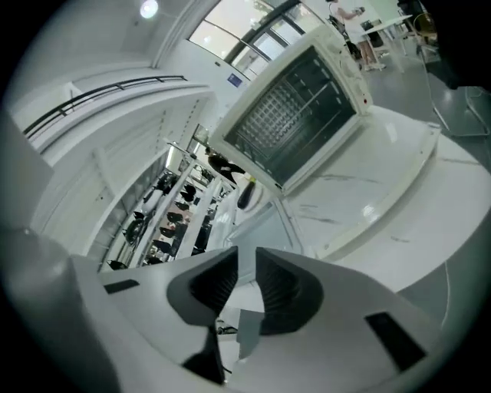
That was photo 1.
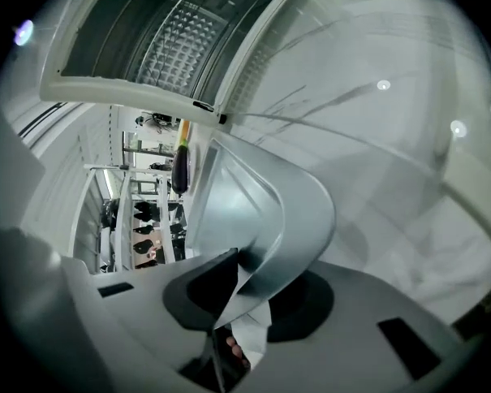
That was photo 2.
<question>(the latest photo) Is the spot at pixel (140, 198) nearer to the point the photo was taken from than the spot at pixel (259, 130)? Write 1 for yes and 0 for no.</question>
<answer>0</answer>
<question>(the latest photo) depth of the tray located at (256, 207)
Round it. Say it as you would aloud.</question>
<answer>thirteen centimetres</answer>
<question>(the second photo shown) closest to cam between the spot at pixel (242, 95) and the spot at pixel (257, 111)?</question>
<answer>the spot at pixel (257, 111)</answer>
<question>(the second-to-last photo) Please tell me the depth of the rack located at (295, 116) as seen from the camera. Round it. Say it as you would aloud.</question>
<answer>forty-three centimetres</answer>
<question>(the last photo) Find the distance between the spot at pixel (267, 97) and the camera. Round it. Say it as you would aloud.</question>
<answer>eleven centimetres</answer>
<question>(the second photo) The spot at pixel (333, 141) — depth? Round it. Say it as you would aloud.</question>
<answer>seven centimetres</answer>
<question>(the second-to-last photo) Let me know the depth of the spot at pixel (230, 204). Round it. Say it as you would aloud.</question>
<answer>one hundred eighty-five centimetres</answer>
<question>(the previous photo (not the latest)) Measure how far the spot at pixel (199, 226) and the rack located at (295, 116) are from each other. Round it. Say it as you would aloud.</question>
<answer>one hundred thirty-two centimetres</answer>
